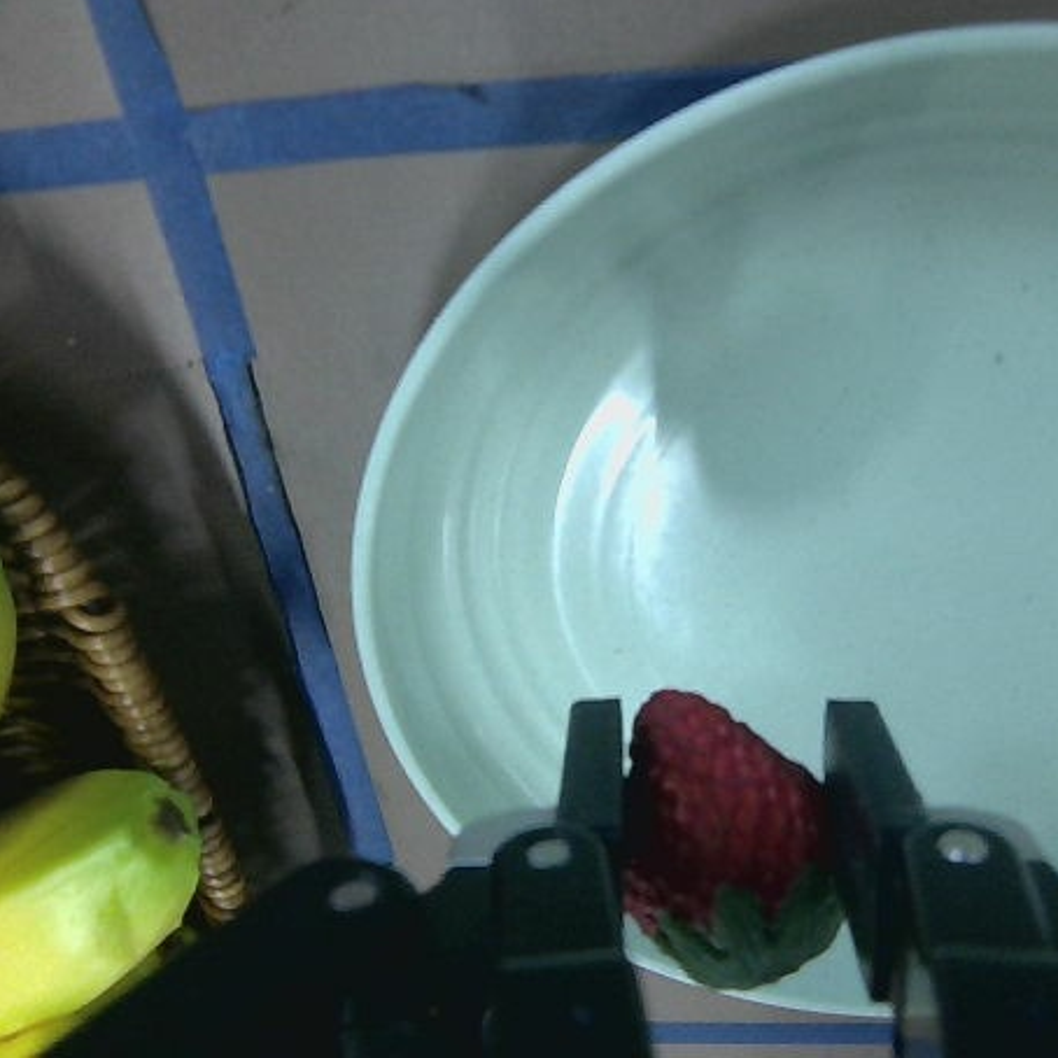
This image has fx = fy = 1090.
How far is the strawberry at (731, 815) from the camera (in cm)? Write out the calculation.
Physical size: about 3.5 cm
Opposite edges: (731, 714), (731, 986)
Size in pixels = 986 - 714 = 272 px
Depth = focal length * physical size / size in pixels = 1090 * 3.5 / 272 = 14.0 cm
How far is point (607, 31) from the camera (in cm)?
15.5
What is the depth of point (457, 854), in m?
0.11
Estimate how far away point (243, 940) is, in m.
0.10
